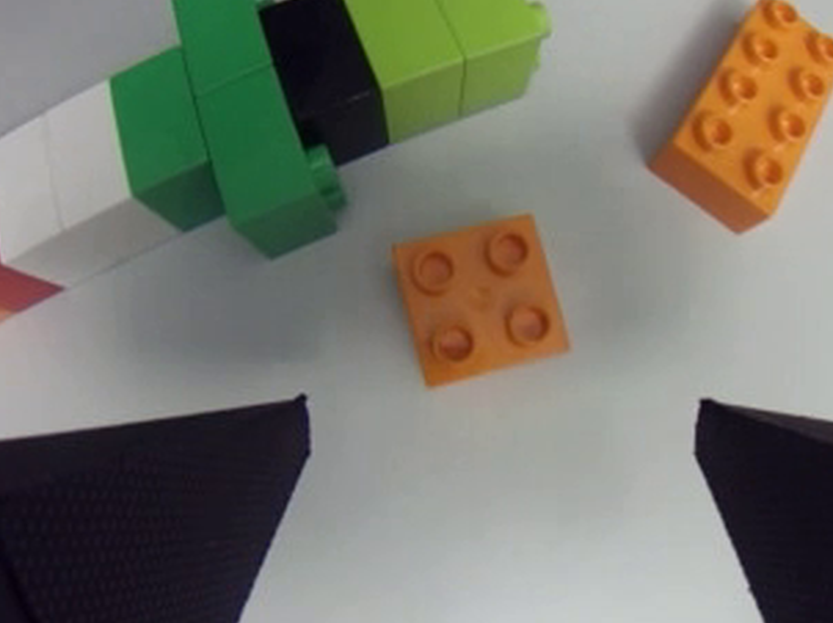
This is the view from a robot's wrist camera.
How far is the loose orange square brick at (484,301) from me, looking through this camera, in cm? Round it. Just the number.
13
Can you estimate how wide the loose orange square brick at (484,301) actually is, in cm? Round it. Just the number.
3
